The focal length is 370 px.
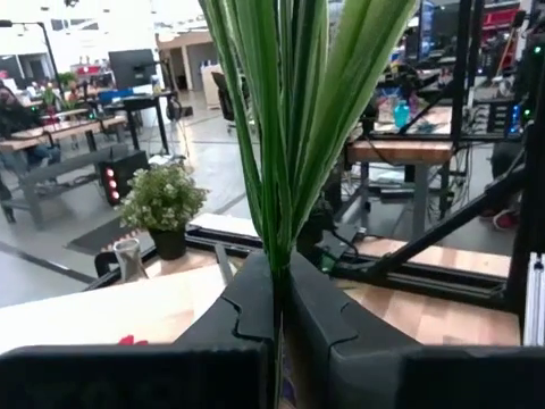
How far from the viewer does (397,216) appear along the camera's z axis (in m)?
2.52

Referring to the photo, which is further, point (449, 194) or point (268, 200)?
point (449, 194)

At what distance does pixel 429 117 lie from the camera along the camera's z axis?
1.97 m

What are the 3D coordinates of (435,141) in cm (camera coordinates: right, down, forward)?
(69.0, -26.8, 161.6)

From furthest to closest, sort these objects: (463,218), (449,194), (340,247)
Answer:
(449,194) → (340,247) → (463,218)

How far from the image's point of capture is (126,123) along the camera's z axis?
13.623ft

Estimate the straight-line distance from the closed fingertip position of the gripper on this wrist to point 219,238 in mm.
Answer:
818

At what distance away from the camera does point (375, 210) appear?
8.569 feet

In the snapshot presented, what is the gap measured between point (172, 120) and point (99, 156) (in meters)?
1.55

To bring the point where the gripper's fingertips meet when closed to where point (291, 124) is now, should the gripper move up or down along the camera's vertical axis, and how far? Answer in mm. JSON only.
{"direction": "up", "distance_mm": 39}

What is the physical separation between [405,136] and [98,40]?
183.45 inches

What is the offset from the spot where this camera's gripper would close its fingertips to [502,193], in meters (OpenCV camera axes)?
(0.324, -0.035, 0.434)

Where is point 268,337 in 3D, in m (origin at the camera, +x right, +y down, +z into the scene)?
(-0.001, 0.022, 0.061)

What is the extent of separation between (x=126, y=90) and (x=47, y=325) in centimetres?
435.7

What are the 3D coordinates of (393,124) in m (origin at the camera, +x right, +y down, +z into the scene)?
(0.616, -0.410, 1.934)

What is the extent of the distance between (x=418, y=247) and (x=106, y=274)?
635 mm

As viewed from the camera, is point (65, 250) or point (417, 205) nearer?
point (417, 205)

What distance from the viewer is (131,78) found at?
4.27 m

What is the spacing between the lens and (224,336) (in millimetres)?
60

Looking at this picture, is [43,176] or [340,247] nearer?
[340,247]

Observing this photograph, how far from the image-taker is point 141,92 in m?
4.39

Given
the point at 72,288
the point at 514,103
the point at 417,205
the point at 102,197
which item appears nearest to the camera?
the point at 417,205

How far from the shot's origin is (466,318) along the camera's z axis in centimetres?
60.0

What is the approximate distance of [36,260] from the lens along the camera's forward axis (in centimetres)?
275.9

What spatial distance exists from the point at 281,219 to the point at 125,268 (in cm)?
61.3

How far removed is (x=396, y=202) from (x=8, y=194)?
11.642 feet

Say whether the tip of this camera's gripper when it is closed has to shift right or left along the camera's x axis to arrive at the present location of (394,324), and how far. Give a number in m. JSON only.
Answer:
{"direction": "right", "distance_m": 0.192}
